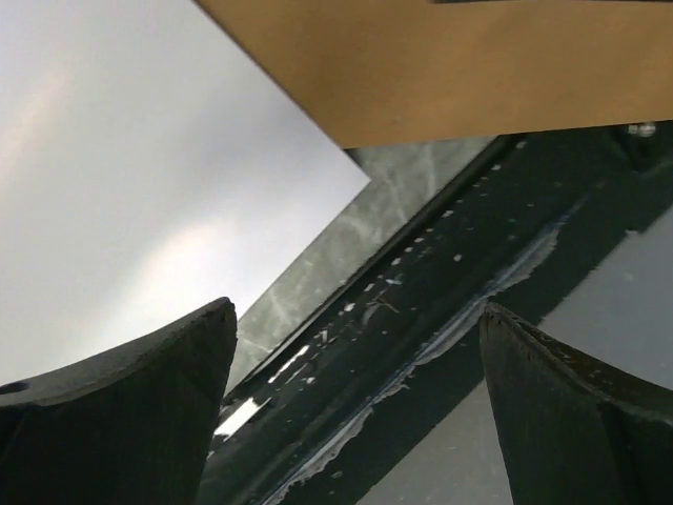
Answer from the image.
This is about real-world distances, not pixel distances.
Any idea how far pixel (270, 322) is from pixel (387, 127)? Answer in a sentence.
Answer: The segment joining pixel (270, 322) and pixel (387, 127) has a length of 126 millimetres.
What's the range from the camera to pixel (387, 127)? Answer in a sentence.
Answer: Seen from the camera, pixel (387, 127) lies at a depth of 230 millimetres.
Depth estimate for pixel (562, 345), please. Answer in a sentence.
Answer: Pixel (562, 345) lies at roughly 99 millimetres from the camera.
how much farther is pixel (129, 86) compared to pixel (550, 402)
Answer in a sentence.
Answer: Depth-wise, pixel (129, 86) exceeds pixel (550, 402) by 127 millimetres.
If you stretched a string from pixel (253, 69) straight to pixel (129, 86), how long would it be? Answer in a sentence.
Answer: A string stretched from pixel (253, 69) to pixel (129, 86) would measure 56 millimetres.
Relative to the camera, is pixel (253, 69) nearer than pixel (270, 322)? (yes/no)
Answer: Yes
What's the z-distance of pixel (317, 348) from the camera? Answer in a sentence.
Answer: The distance between the camera and pixel (317, 348) comes out to 276 millimetres.
